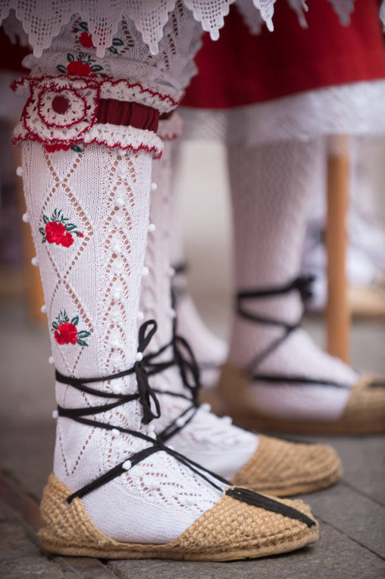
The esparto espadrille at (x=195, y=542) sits 33.4 in from the camera.
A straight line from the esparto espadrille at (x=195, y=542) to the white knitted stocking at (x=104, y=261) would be 9.9 in long.
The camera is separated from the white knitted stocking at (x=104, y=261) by 33.6 in.
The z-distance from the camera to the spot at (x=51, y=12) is 31.5 in.
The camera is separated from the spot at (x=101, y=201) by 33.2 in.
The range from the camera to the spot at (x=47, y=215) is 33.3 in.
